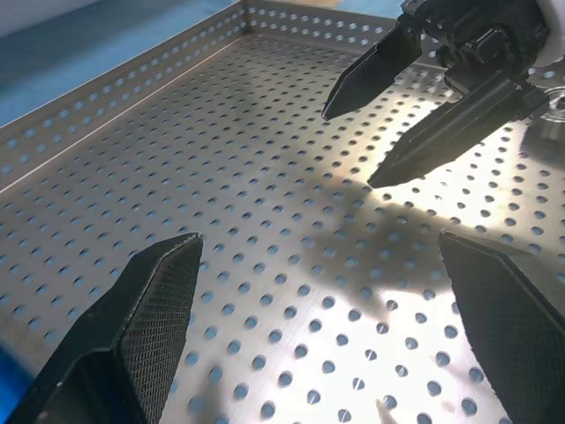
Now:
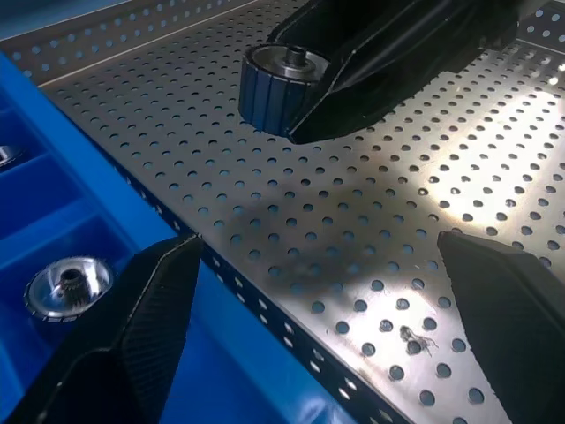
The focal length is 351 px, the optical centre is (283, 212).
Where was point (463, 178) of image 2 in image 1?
hidden
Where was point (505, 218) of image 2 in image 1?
hidden
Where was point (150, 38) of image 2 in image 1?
[66, 140]
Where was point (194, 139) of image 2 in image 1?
hidden
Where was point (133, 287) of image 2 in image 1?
on the gripper
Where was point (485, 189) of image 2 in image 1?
hidden
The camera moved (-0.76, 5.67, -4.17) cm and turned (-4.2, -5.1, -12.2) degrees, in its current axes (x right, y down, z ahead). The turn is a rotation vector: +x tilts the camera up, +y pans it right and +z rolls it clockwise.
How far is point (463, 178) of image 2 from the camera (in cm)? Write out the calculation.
In image 1: hidden, so can't triangulate
Estimated depth ≈ 24.3 cm
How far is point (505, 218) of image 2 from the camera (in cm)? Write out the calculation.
In image 1: hidden, so can't triangulate
Estimated depth ≈ 22.1 cm
